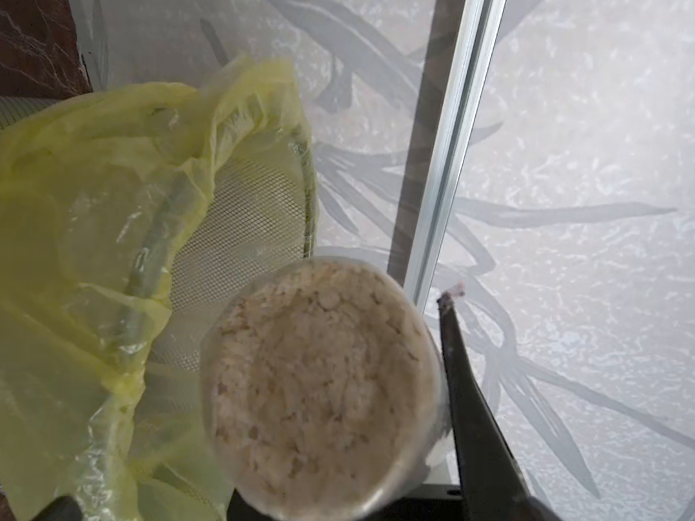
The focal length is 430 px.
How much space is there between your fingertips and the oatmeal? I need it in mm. 27 mm.
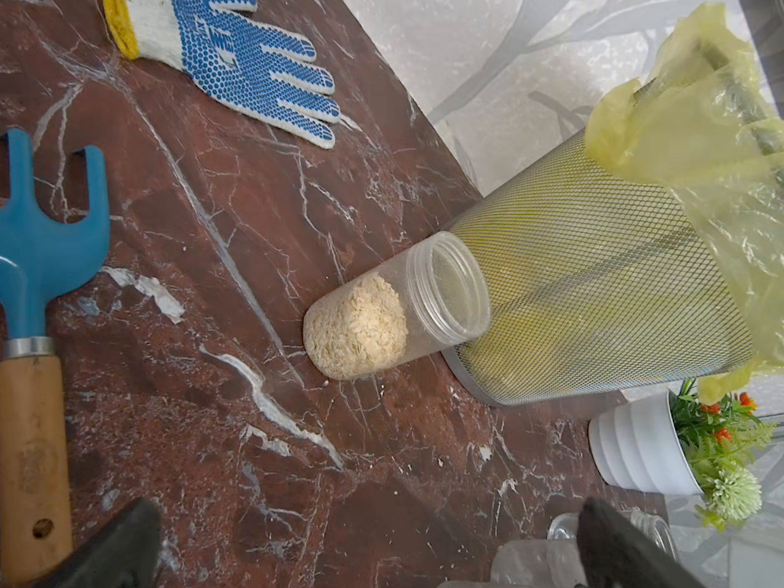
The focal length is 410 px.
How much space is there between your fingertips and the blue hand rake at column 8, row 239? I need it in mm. 196 mm.
